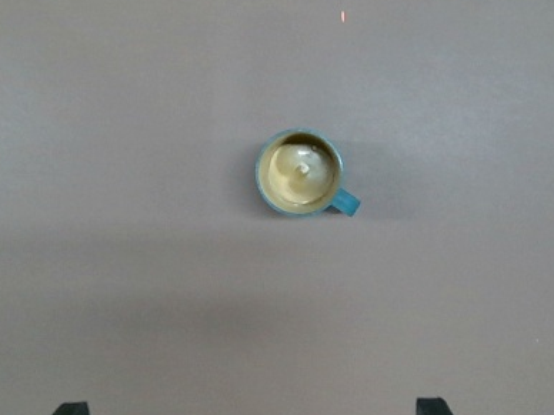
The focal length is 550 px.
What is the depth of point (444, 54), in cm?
58.7
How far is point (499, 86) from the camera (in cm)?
58.7
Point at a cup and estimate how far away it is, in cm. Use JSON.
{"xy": [297, 164], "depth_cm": 59.5}
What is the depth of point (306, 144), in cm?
59.8
